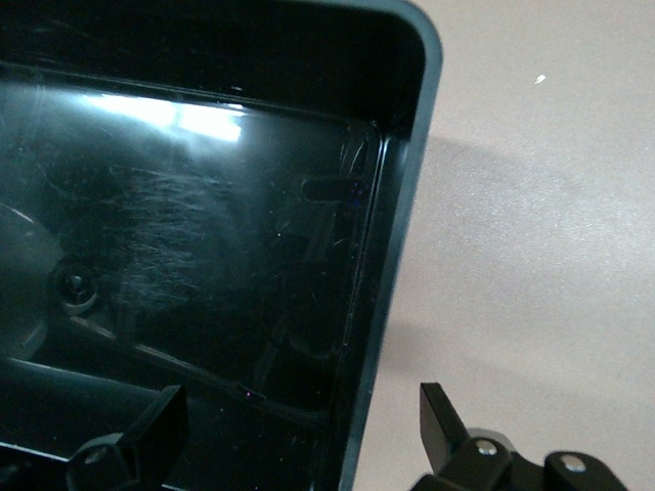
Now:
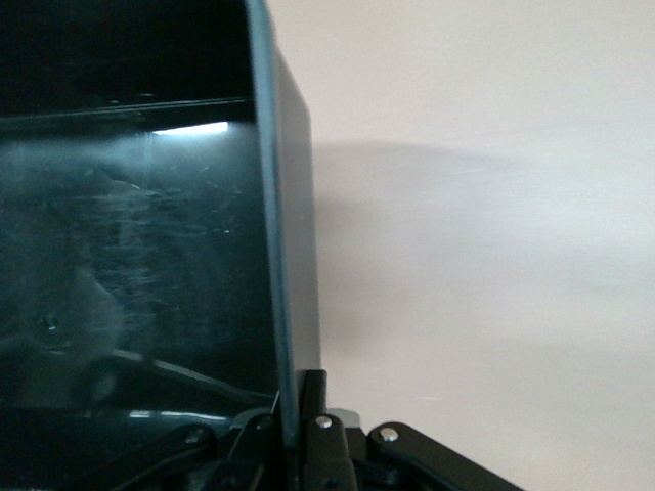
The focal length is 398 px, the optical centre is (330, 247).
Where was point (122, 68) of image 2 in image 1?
moved
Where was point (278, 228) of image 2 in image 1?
moved
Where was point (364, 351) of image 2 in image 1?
[638, 378]
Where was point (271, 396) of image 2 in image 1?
moved
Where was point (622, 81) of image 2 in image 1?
out of view
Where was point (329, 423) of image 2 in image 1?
on the gripper
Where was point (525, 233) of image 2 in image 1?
out of view
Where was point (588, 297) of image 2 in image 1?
out of view
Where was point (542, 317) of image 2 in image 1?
out of view
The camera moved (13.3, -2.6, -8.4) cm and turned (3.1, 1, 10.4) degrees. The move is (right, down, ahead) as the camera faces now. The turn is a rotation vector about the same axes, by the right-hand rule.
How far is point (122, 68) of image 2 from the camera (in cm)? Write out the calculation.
Same point in image 1: it moved, so can't triangulate
Depth by eye ≈ 15.6 cm
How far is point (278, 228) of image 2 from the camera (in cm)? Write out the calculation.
Same point in image 1: it moved, so can't triangulate
Depth by eye ≈ 9.8 cm
